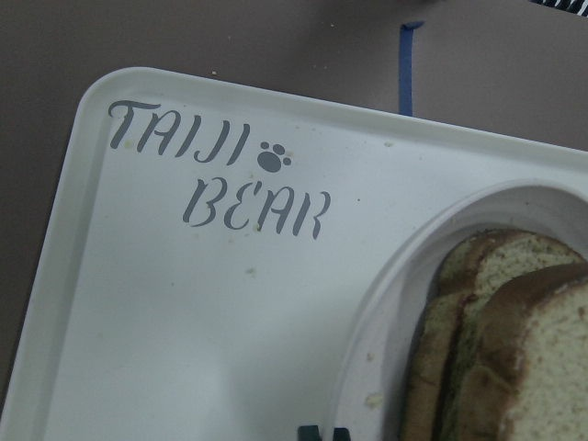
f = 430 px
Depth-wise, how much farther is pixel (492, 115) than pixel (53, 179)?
6.2 cm
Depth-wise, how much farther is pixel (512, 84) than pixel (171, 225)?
6.8 cm
